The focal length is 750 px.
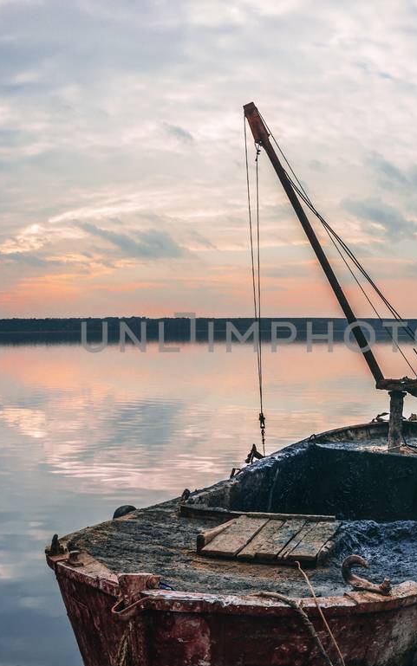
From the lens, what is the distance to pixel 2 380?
64916mm

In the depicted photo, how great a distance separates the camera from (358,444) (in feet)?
45.1

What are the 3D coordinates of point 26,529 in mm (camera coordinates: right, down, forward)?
(-4418, 4889, 18860)

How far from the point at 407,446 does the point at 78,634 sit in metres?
8.17

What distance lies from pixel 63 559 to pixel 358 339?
370 inches

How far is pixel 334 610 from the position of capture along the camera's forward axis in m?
6.01

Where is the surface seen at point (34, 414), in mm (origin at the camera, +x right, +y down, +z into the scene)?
(-9366, 4558, 41768)

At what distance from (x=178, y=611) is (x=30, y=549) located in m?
12.3

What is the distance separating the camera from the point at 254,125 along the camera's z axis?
14878 mm

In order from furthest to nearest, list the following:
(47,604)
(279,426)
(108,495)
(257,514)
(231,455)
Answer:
(279,426), (231,455), (108,495), (47,604), (257,514)

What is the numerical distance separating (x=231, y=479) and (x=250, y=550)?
2.89 meters

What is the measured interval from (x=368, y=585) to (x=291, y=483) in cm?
554

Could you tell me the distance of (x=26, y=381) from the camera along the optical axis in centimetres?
6408

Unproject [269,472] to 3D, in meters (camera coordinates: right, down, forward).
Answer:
(0.95, 2.18, 11.47)

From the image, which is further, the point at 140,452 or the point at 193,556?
the point at 140,452

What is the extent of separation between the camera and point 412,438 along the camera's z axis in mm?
15715

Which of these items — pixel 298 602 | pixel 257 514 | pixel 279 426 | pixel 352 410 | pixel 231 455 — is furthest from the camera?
pixel 352 410

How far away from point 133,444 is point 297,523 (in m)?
22.5

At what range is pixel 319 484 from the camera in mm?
12721

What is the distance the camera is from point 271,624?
5918 millimetres

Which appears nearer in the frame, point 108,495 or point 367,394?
point 108,495

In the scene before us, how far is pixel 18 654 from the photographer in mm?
11473

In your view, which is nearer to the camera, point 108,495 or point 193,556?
point 193,556
